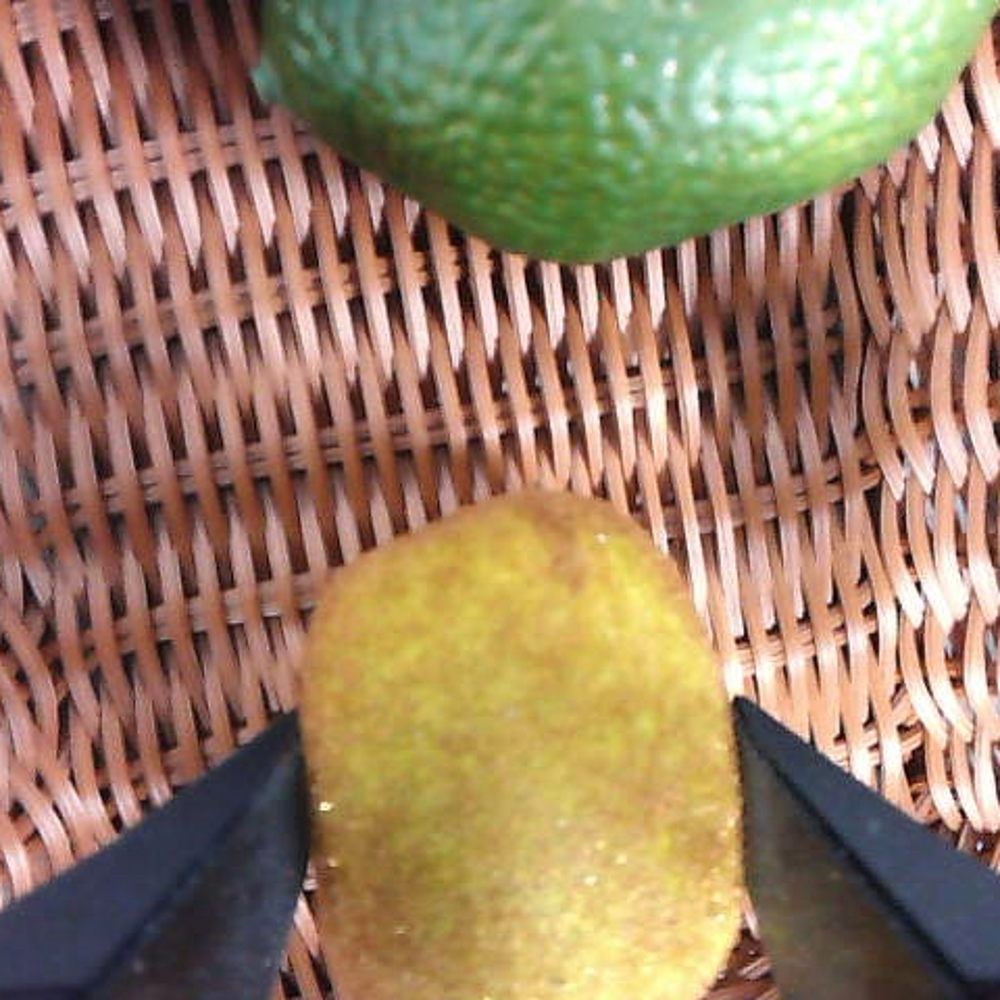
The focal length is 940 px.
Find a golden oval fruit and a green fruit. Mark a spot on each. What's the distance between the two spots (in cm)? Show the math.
Golden oval fruit: at (521, 748), depth ≈ 9.9 cm
Green fruit: at (613, 103), depth ≈ 9.7 cm
Offset across the image ≈ 6.7 cm
Depth offset = 9.9 - 9.7 = 0.2 cm
Distance = √(offset across the image² + depth offset²) = √(6.7² + 0.2²) = 6.7 cm
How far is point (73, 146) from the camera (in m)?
0.133
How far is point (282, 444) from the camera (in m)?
0.141
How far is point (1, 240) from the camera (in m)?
0.133
